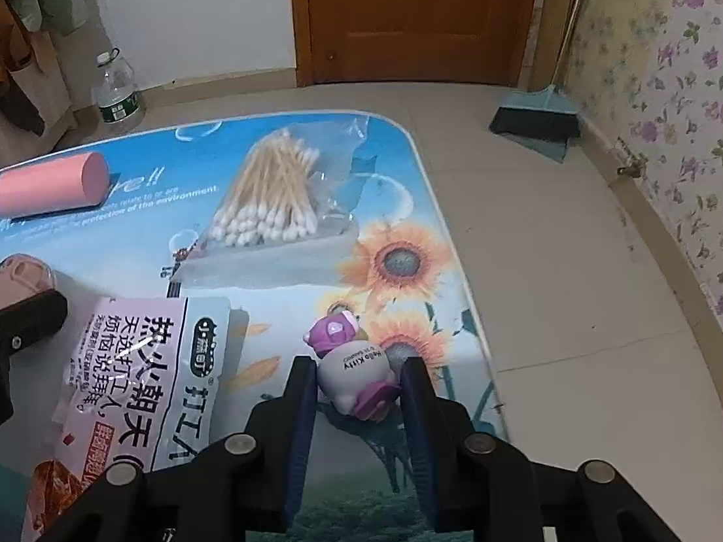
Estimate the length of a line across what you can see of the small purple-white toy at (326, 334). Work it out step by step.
True size: about 1.7 cm
Endpoints: (309, 345), (355, 318)
Apparent size = sqrt((355 - 309)^2 + (345 - 318)^2) = 53 px
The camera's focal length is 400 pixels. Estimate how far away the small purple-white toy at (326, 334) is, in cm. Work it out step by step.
Distance from the camera = focal length * true size / apparent size = 400 * 1.7 / 53 = 12.8 cm
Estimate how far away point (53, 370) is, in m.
0.132
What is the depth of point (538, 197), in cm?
103.2
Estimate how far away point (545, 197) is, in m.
1.035
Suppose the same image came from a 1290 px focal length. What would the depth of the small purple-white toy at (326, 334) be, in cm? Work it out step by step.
Distance from the camera = focal length * true size / apparent size = 1290 * 1.7 / 53 = 41.4 cm
